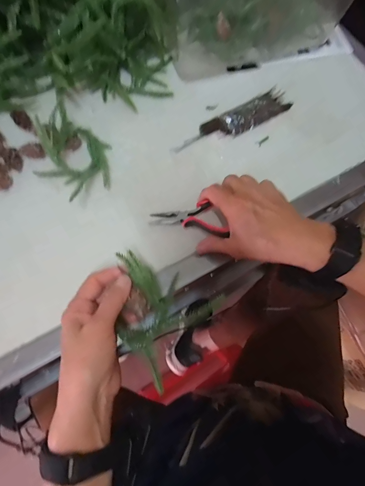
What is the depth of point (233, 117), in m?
0.433
